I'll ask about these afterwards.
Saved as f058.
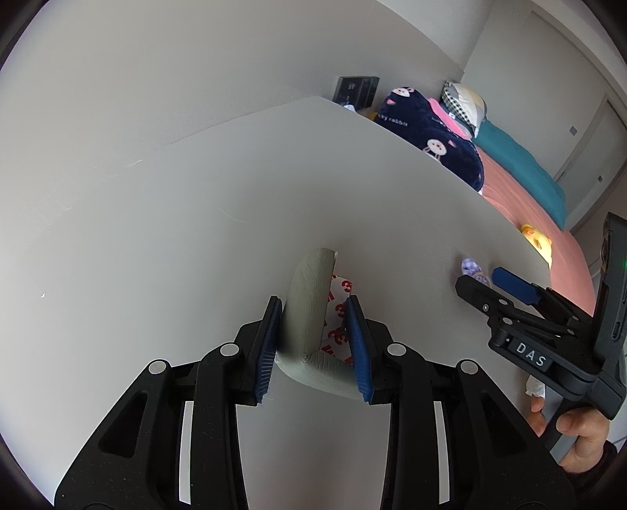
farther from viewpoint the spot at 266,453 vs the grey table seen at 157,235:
the grey table seen at 157,235
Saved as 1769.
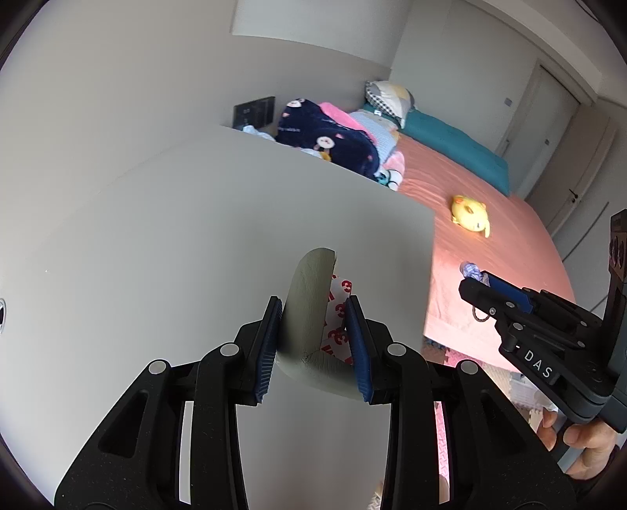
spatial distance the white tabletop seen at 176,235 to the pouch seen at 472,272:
30cm
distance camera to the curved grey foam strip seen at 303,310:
10cm
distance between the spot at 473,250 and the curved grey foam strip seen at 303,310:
98cm
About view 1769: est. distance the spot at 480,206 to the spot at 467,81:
211cm
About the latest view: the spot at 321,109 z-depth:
60cm
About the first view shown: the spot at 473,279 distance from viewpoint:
16cm
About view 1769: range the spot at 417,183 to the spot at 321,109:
68cm
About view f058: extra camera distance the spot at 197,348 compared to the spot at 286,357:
2cm
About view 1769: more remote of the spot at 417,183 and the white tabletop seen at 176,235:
the spot at 417,183
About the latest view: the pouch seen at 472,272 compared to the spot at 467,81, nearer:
the pouch seen at 472,272
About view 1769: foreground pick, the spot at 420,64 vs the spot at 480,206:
the spot at 480,206
